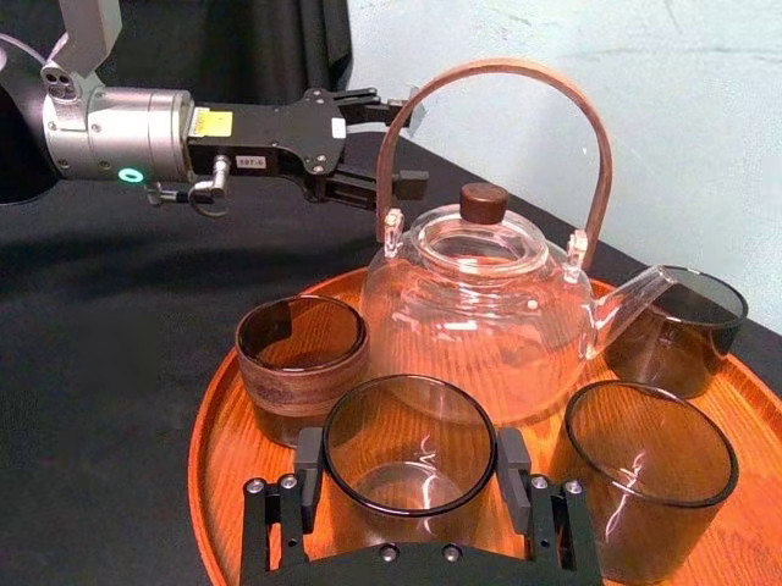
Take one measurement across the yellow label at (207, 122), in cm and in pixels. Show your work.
True size ≈ 2.5 cm
Opposite edges: (193, 121), (232, 126)
Size in the image = √((232 - 193)² + (126 - 121)²) = 39 px
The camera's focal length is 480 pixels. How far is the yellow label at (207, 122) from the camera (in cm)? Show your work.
Depth = focal length · true size / size in the image = 480 · 2.5 / 39 = 30.8 cm
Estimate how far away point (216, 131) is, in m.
0.309
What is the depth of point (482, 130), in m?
0.651
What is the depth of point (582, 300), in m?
0.275
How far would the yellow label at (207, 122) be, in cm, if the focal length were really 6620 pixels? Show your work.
Depth = focal length · true size / size in the image = 6620 · 2.5 / 39 = 424.4 cm
